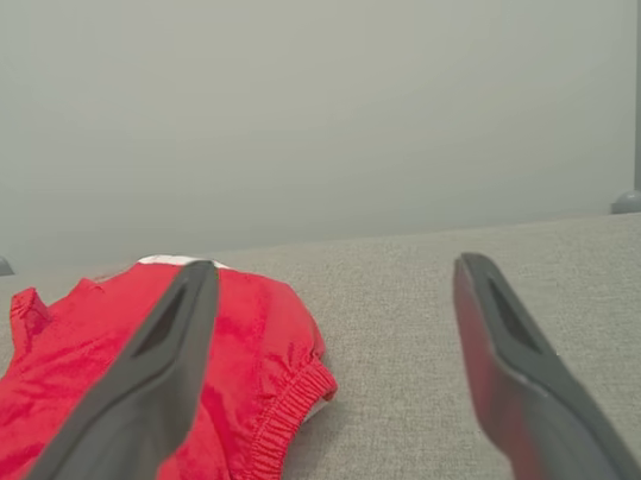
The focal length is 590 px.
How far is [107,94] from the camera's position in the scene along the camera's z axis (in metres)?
0.73

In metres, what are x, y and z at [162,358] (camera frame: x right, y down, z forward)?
(-0.022, 0.016, 0.085)

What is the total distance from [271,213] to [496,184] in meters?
0.29

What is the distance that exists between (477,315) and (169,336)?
4.7 centimetres

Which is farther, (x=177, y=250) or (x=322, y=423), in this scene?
(x=177, y=250)

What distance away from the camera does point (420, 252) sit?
42.4 cm

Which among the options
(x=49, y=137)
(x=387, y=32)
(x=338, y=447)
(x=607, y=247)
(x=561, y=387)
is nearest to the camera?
(x=561, y=387)

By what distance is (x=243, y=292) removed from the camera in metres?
0.37

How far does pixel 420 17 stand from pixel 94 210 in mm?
521

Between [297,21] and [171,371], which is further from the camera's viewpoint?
[297,21]

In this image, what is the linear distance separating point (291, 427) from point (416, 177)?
48.9 centimetres

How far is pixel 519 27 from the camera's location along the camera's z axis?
601 mm

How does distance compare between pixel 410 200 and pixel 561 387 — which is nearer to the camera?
pixel 561 387

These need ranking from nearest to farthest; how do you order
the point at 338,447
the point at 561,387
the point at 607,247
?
the point at 561,387 → the point at 338,447 → the point at 607,247

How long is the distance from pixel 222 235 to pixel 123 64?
0.854 ft

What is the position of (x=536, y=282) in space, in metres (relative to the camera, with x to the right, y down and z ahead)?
(0.131, 0.025, 0.359)

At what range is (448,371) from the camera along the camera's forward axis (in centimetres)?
30.9

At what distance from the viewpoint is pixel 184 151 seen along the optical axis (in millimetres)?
755

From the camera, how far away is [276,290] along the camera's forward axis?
1.203 feet

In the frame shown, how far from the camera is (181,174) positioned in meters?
0.78

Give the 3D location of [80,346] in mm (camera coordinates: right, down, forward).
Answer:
(-151, 66, 379)

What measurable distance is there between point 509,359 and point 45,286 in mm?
520

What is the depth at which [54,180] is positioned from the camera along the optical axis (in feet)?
2.69
